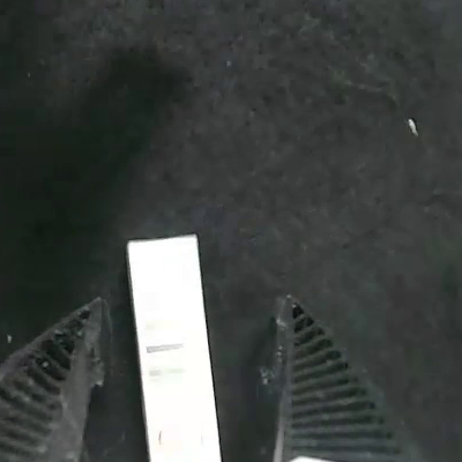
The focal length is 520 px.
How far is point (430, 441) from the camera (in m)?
0.143
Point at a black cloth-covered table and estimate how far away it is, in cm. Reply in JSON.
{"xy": [372, 117], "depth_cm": 14.9}
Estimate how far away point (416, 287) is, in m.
0.146
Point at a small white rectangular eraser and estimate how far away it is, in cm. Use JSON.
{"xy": [171, 371], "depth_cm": 12.5}
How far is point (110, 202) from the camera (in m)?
0.143
